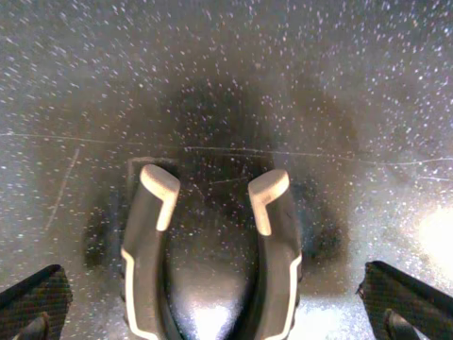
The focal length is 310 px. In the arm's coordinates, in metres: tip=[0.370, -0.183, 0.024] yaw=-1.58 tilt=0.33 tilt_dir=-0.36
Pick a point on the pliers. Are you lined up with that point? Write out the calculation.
Pliers: at (268, 320)
Going straight down, the gripper lands at: (207, 266)
Error right in the picture: about 0.019 m
Error up in the picture: about -0.011 m
Picture right, in the arm's axes = (cos(yaw), sin(yaw)) = (cos(-1.58), sin(-1.58)) = (-0.009, -1.000)
Picture up, in the arm's axes = (-sin(yaw), cos(yaw)) = (1.000, -0.009)
Move = error right * picture right + error up * picture up = 0.019 * (-0.009, -1.000) + (-0.011) * (1.000, -0.009) = (-0.011, -0.019) m
New position = tip + move = (0.370, -0.183) + (-0.011, -0.019) = (0.359, -0.202) m
Distance to move = sqrt((-0.011)^2 + (-0.019)^2) = 0.022 m
Lined up (within 0.02 m)? 0.022 >= 0.02, so no
